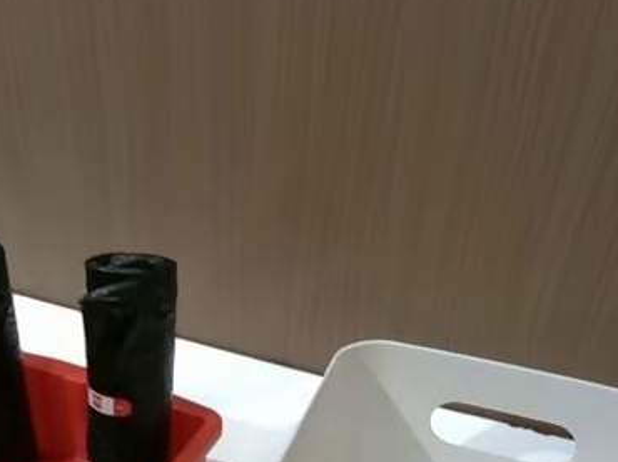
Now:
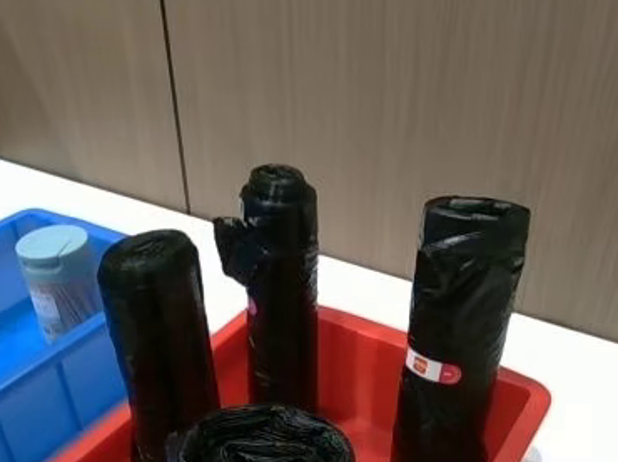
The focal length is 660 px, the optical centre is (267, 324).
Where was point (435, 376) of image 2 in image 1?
[109, 410]
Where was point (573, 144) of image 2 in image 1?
[264, 206]
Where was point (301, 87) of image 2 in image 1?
[37, 153]
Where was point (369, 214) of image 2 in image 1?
hidden
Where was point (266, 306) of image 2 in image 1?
out of view
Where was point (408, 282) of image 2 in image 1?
hidden
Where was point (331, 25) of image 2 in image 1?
[57, 99]
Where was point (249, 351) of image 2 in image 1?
out of view
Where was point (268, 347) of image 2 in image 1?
out of view
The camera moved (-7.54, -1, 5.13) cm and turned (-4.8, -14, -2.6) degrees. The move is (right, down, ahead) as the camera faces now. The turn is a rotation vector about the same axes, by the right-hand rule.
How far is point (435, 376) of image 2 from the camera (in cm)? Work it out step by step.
Same point in image 1: (109, 410)
Lens distortion: small
Corrected for the turn = (109, 410) rotated by (4.8, 14, 2.6) degrees = (271, 349)
Shift in x = 271 - 435 = -164 px
Pixels from centre = 271 - 267 = 4 px
Depth = (focal length · move right - pixels from centre · move ahead) / shift = (660 · (-7.54) - 4 · 5.13) / (-164) = (-4976.4 - 20.52) / (-164) = -4996.92 / (-164) = 30.5 cm
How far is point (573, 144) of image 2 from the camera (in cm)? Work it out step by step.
Same point in image 1: (264, 206)
Lens distortion: small
Corrected for the turn = (264, 206) rotated by (4.8, 14, 2.6) degrees = (437, 147)
Shift in x = 437 - 573 = -136 px
Pixels from centre = 437 - 267 = 170 px
Depth = (focal length · move right - pixels from centre · move ahead) / shift = (660 · (-7.54) - 170 · 5.13) / (-136) = (-4976.4 - 872.1) / (-136) = -5848.5 / (-136) = 43.0 cm
